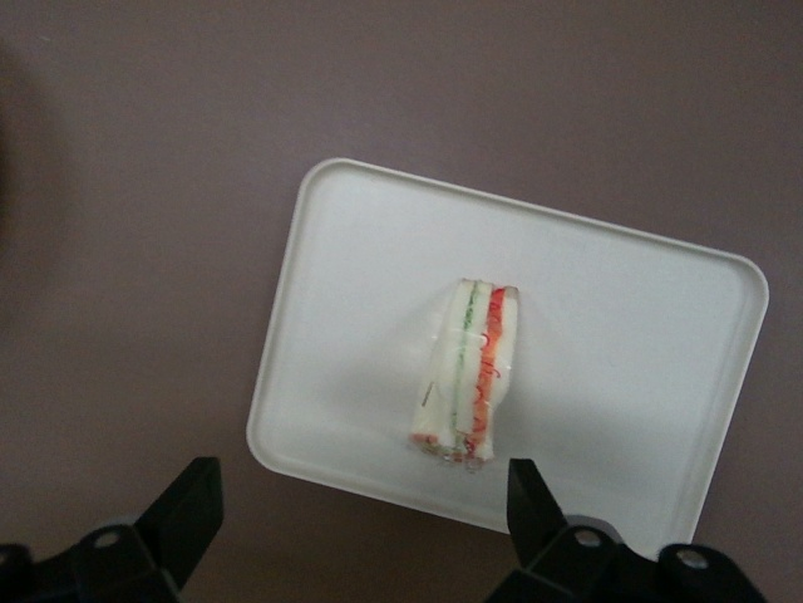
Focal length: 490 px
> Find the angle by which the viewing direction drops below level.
85°
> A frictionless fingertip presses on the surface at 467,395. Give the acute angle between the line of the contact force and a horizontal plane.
61°
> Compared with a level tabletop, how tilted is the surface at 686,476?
0°
